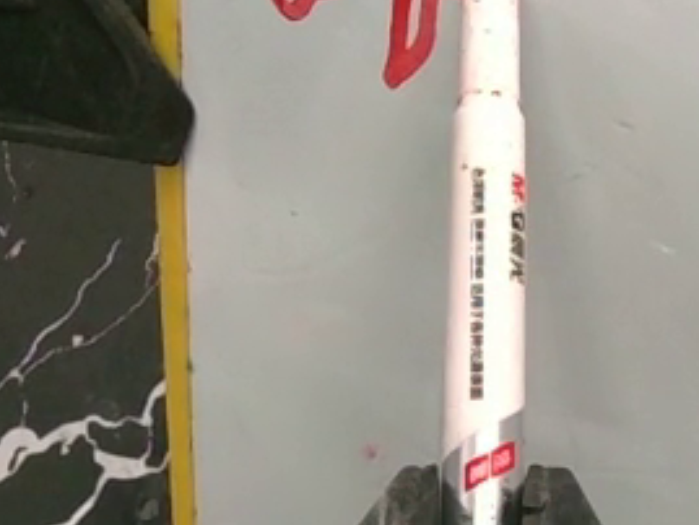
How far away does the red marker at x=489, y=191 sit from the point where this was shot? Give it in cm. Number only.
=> 14.2
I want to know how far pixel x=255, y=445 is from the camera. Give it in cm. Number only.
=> 24.6
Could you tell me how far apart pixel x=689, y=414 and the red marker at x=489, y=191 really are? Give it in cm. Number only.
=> 7.0
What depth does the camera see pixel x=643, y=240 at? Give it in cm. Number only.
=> 17.5
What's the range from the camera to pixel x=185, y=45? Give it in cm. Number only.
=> 20.3
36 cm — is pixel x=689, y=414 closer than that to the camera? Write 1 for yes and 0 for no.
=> 1
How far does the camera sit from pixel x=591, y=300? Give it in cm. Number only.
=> 18.5
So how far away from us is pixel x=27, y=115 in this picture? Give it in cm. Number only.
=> 19.7
